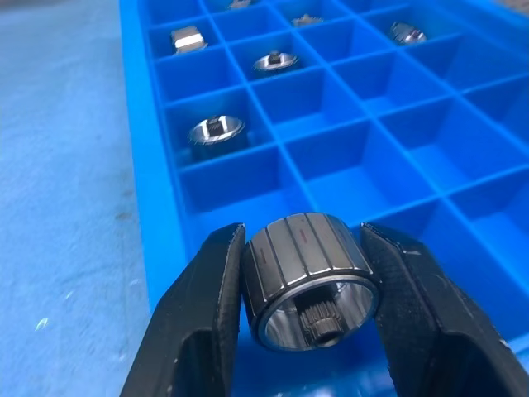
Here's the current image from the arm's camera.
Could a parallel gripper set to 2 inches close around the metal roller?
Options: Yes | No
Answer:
Yes
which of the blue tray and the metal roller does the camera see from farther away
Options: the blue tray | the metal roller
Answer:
the blue tray
